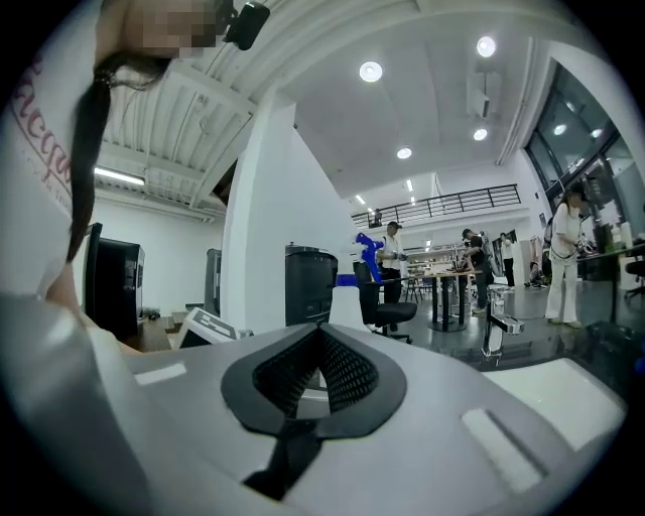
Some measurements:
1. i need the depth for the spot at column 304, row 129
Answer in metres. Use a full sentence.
The camera is separated from the spot at column 304, row 129 by 4.177 metres.
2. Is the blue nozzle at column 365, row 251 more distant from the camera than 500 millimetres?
nope
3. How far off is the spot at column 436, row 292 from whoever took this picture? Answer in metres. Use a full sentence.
The spot at column 436, row 292 sits 1.932 metres from the camera.
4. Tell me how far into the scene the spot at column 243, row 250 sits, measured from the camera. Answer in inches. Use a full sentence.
Measured from the camera, the spot at column 243, row 250 is 24.9 inches away.
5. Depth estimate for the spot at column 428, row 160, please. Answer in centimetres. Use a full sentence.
The camera sees the spot at column 428, row 160 at a depth of 474.1 centimetres.
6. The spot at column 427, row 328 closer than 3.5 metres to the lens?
yep
